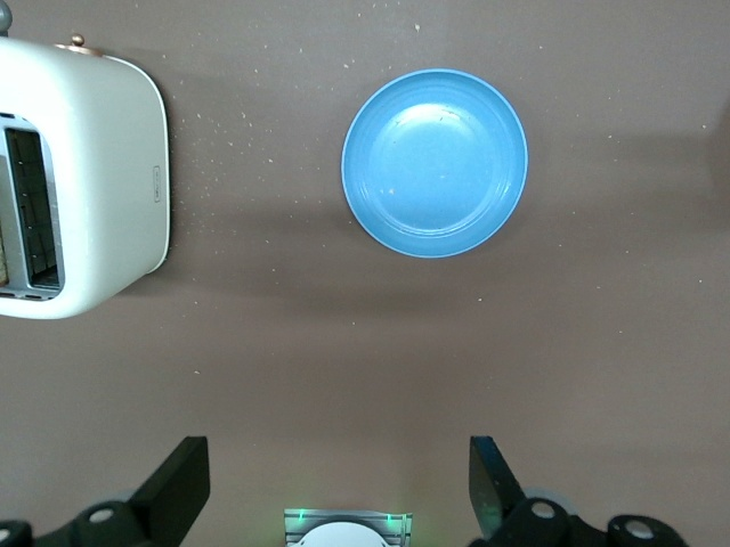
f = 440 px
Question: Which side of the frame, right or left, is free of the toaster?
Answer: right

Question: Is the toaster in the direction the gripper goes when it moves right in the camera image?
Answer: no

